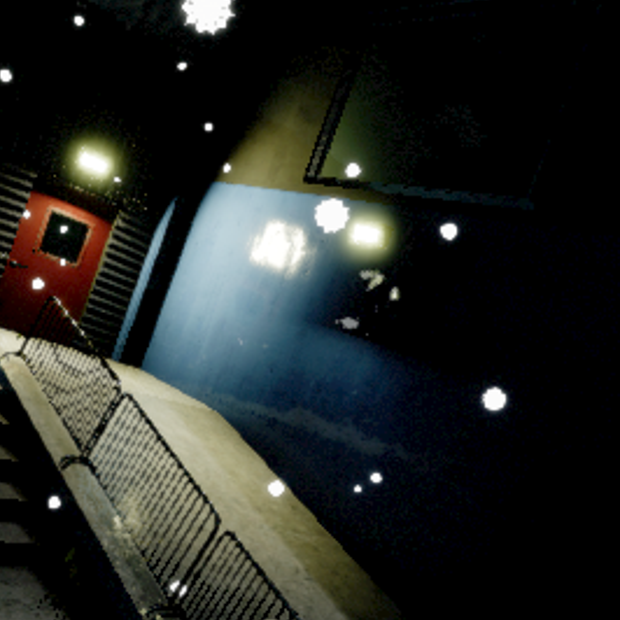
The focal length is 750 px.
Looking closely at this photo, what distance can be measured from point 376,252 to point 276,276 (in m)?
1.89

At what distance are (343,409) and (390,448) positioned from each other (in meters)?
0.94

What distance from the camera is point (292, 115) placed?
12.0 meters

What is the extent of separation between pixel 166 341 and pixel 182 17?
656 cm

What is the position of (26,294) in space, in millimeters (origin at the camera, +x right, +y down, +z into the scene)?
(-4559, -211, 11799)

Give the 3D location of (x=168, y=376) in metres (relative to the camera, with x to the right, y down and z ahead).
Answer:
(-2.40, 1.15, 12.38)

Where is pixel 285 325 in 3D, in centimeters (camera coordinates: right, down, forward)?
(-38, 25, 1073)

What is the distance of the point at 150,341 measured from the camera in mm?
13071

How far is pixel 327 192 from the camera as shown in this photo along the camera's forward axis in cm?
1092

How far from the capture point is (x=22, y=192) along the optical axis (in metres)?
11.4

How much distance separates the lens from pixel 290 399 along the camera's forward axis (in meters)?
10.2

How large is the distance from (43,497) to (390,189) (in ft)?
19.0

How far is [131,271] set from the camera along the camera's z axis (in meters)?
12.8

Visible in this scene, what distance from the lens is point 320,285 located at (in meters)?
10.5

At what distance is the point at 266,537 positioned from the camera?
8.07 m

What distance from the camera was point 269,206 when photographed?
11.8 metres

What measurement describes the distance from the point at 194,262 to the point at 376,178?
3.82 meters
